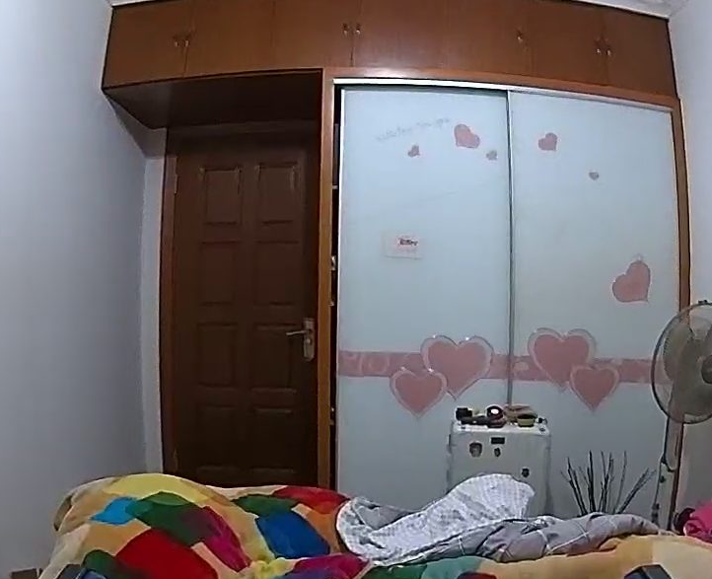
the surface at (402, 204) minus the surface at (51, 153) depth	0.37 m.
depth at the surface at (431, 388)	2.39 m.
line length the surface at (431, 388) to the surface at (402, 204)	0.75 m.
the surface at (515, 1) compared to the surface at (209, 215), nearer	The surface at (515, 1).
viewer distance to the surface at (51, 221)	2.11 m.
